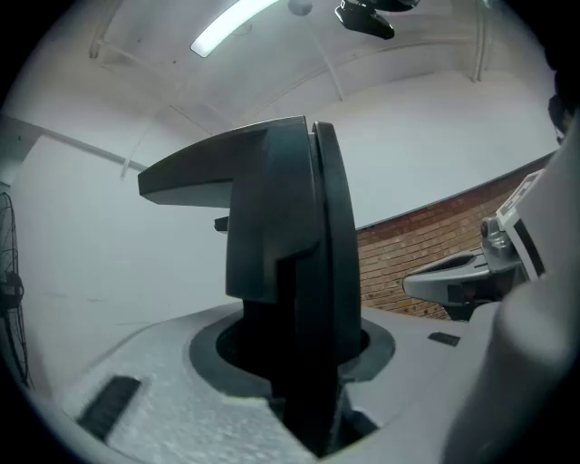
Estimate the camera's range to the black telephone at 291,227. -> 66 mm
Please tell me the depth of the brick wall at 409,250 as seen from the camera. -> 905 mm
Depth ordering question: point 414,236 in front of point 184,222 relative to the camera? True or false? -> True
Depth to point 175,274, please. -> 918 mm
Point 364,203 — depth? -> 1073 mm
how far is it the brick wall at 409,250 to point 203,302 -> 1830 mm
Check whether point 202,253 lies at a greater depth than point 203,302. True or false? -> True
